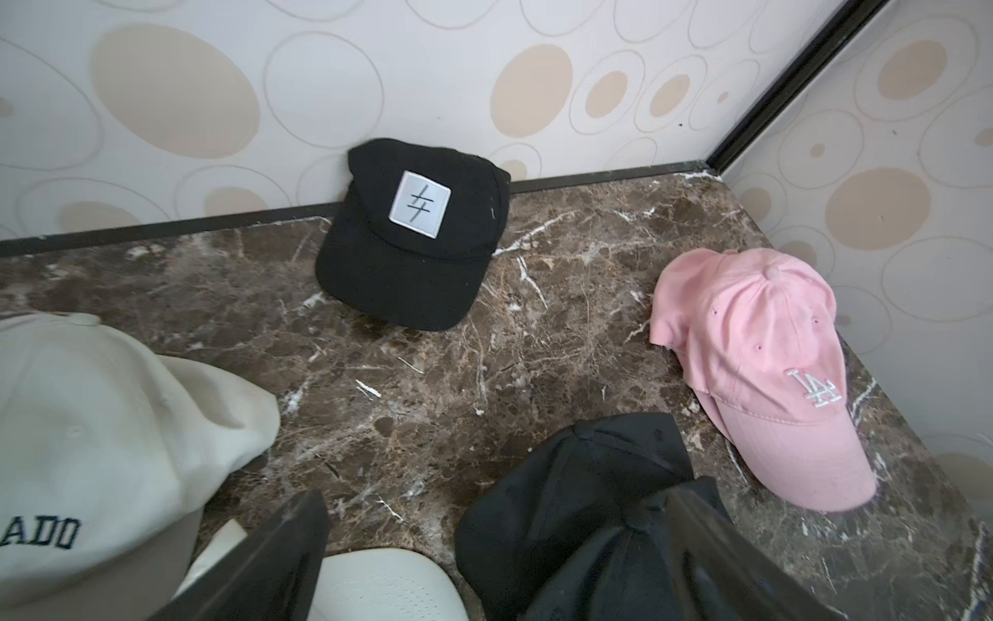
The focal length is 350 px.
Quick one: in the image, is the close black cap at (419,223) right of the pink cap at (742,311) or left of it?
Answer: left
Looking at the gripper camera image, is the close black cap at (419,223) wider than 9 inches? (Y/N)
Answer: N
